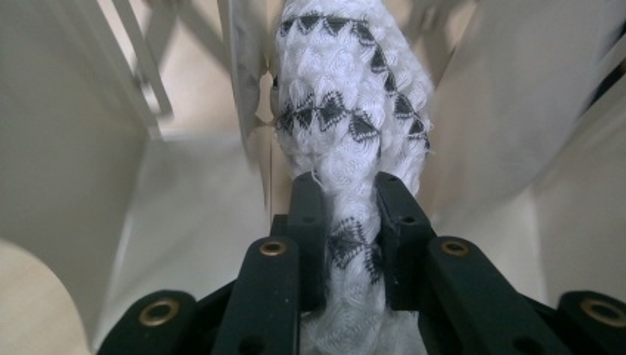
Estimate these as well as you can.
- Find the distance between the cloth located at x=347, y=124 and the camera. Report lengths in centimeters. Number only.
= 9.5
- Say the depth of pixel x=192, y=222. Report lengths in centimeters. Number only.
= 19.2
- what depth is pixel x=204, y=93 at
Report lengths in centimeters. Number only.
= 25.3
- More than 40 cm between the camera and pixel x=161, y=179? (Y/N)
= N
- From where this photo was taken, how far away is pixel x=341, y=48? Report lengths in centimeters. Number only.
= 10.2
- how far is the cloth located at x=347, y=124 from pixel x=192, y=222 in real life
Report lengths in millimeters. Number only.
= 135
